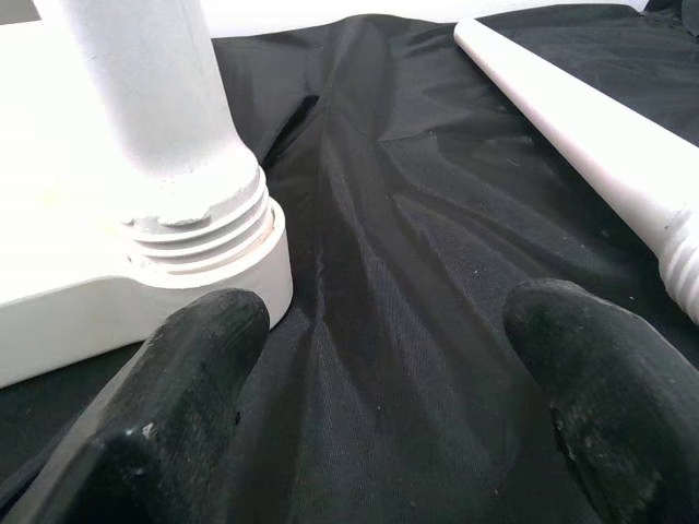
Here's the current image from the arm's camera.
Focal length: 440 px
viewer distance to point (470, 67): 14.7 inches
depth offset point (395, 400) relative to point (161, 39): 1.4 inches
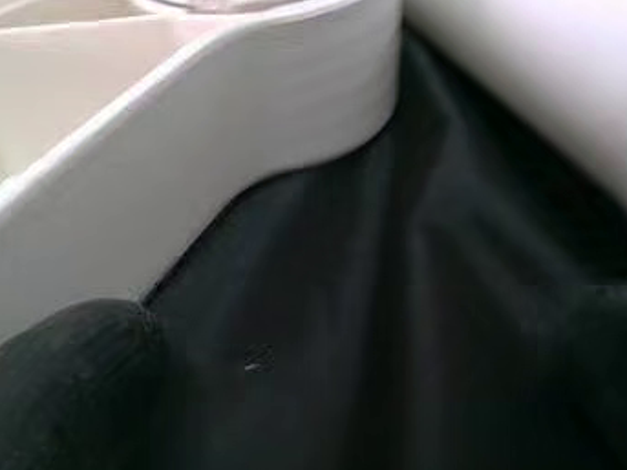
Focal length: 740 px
viewer distance to point (483, 24): 5.9 inches
